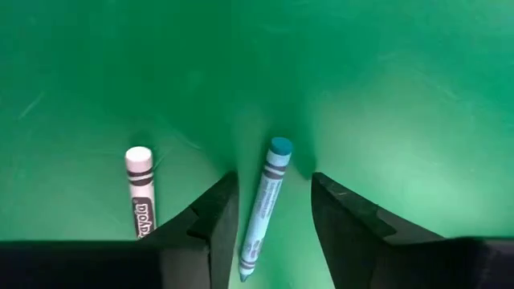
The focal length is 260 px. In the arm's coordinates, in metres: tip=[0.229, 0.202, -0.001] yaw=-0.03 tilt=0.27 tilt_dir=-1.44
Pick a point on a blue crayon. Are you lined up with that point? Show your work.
Blue crayon: pixel (265, 197)
Where the gripper would land: (280, 186)
Error right in the picture: about -0.007 m
Error up in the picture: about 0.001 m
Picture right, in the arm's axes = (cos(yaw), sin(yaw)) = (cos(-0.03), sin(-0.03)) = (1.000, -0.030)
Picture up, in the arm's axes = (-sin(yaw), cos(yaw)) = (0.030, 1.000)
Move = error right * picture right + error up * picture up = -0.007 * (1.000, -0.030) + 0.001 * (0.030, 1.000) = (-0.007, 0.001) m
New position = tip + move = (0.229, 0.202) + (-0.007, 0.001) = (0.222, 0.203) m
Distance to move = sqrt((-0.007)^2 + 0.001^2) = 0.007 m
Lined up (within 0.02 m)? 0.007 < 0.02, so yes
